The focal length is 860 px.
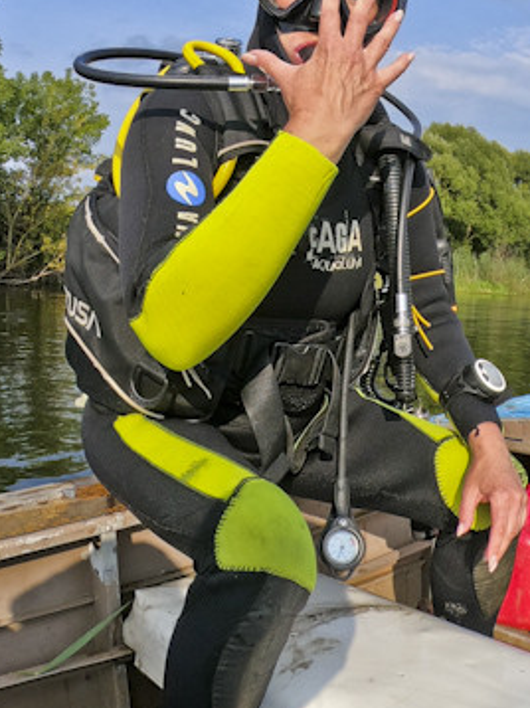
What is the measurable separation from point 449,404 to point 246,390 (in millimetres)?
875

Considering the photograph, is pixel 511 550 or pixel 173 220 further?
pixel 511 550

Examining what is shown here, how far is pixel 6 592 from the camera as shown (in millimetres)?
2984

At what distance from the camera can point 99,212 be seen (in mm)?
2600

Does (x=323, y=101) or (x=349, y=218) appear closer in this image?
(x=323, y=101)

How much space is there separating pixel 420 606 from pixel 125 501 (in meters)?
2.22

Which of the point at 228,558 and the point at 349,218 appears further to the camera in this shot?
the point at 349,218

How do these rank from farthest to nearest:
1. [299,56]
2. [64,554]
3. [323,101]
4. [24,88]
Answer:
[24,88], [64,554], [299,56], [323,101]

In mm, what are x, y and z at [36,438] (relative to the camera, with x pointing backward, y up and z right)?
(-13428, -1300, -3514)

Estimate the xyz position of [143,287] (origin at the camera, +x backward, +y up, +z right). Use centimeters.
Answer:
(-207, 16, -29)

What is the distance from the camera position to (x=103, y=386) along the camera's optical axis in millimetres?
2585

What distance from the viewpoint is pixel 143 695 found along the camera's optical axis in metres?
3.18

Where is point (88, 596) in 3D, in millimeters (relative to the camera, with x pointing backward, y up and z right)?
(-3146, -881, -639)

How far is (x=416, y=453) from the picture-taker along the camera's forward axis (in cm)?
287

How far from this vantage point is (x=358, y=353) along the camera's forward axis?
2.86 m

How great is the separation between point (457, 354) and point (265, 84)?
131 centimetres

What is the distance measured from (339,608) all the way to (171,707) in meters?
0.81

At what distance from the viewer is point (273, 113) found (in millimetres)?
2498

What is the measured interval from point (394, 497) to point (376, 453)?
17cm

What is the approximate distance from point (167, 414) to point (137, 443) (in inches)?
4.8

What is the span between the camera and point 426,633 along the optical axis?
8.31 ft

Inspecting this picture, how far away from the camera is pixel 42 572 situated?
3.06 m

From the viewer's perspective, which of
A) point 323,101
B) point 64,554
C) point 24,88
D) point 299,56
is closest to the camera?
point 323,101
